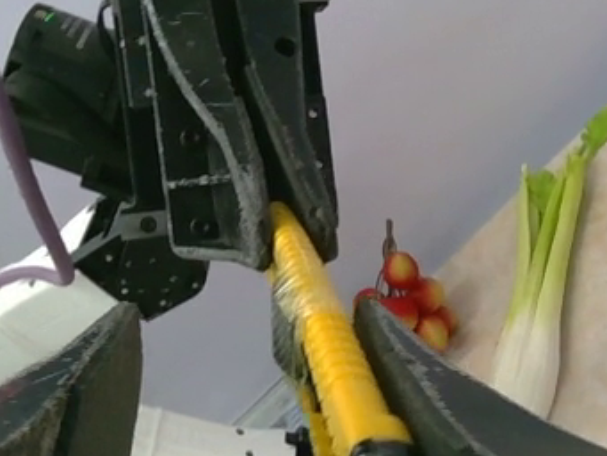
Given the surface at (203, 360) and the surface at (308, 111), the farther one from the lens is the surface at (203, 360).
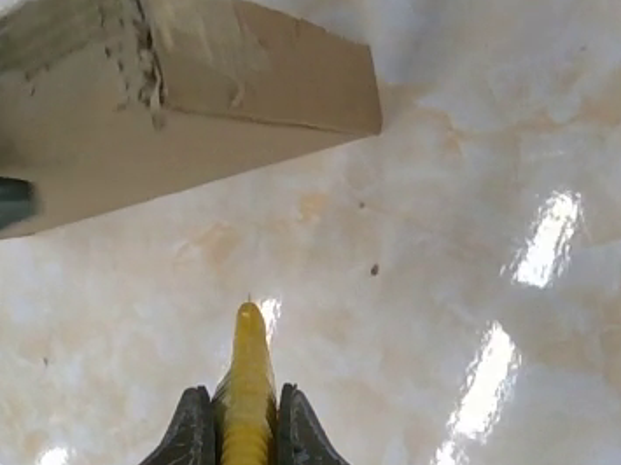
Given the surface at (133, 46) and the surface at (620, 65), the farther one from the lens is the surface at (620, 65).
